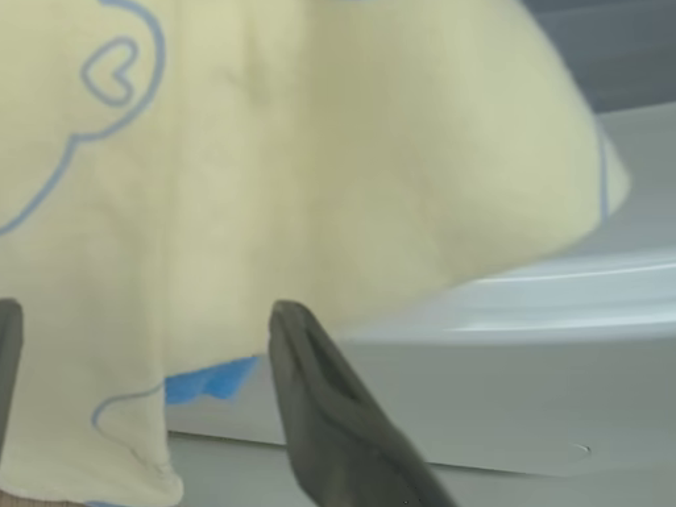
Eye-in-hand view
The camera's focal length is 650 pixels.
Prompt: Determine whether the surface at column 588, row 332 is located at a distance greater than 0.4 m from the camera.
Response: no

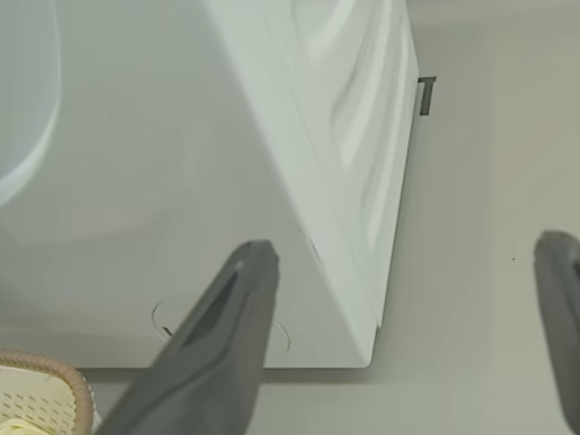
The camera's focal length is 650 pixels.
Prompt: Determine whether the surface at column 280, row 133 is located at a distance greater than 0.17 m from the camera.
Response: yes

